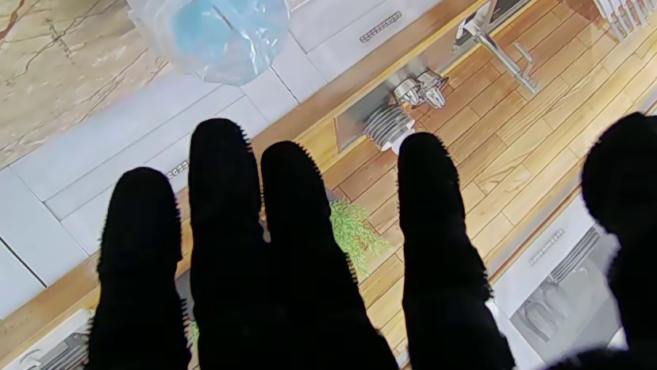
**How far does the camera sit from the point at 508,132? (in m) Reply in plain English.**
Close to 0.66 meters.

**How far does the camera sit from the point at 73,41? (in m) Reply in plain English.**
Close to 0.31 meters.

**How far does the camera sit from the point at 44,149? (in m) Reply in plain English.**
Close to 0.48 meters.

**How far does the camera sit from the point at 472,282? (in m) Reply in plain English.**
Close to 0.11 meters.

**How far does the camera sit from the point at 618,86? (in m) Reply in plain English.**
Close to 0.72 meters.

**How far does the camera sit from the point at 576,274? (in m) Reply in plain English.**
Close to 0.62 meters.

**What depth would a depth sensor at the camera report for the point at 480,120? (in m) Reply in plain English.**
Roughly 0.65 meters from the viewpoint.

**From the point at 508,132, how far is the point at 480,120? (in m) Reply in plain English.**
Around 0.05 meters, point to point.

